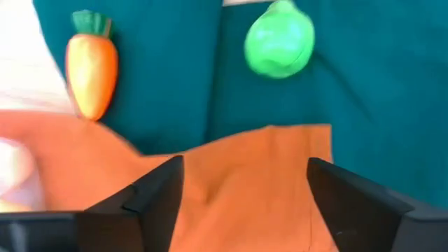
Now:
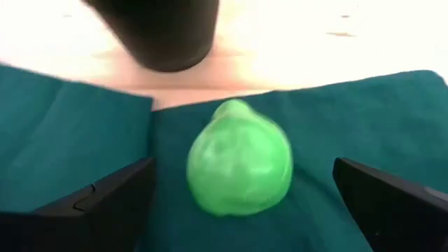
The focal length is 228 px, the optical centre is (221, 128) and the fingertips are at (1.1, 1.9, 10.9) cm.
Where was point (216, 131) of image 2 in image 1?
[266, 17]
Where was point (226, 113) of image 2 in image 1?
[275, 8]
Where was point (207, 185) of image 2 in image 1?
[254, 51]
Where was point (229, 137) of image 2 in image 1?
[274, 21]
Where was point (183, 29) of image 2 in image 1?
out of view
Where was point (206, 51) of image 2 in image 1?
out of view
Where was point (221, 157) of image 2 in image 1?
[266, 34]
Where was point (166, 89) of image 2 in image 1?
out of view
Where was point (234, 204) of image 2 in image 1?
[269, 65]
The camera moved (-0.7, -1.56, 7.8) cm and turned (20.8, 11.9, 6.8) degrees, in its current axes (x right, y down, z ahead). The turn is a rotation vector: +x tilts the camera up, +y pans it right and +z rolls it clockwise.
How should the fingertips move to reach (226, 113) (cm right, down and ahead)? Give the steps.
In image 1: (275, 8)
Lens distortion: small, but there's too little parallax to triangulate reliably
Depth by eye ≈ 11.6 cm
Right of the camera = (x - centre x) * depth / focal length = (226 - 221) * 11.6 / 228 = 0.3 cm
Down from the camera = (y - centre y) * depth / focal length = (113 - 128) * 11.6 / 228 = -0.8 cm
From the fingertips = (right, down, depth) - fingertips = (0.3, -0.8, 11.6) - (1.1, 1.9, 10.9) = (-0.8, -2.7, 0.7) cm
Between the fingers? no
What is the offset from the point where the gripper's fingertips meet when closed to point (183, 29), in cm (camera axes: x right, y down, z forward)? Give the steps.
In image 1: out of view, so can't triangulate
Depth by eye ≈ 12.3 cm
Right of the camera = (x - centre x) * depth / focal length = (183 - 221) * 12.3 / 228 = -2.1 cm
Down from the camera = (y - centre y) * depth / focal length = (29 - 128) * 12.3 / 228 = -5.3 cm
From the fingertips = (right, down, depth) - fingertips = (-2.1, -5.3, 12.3) - (1.1, 1.9, 10.9) = (-3.2, -7.2, 1.4) cm
Between the fingers? no
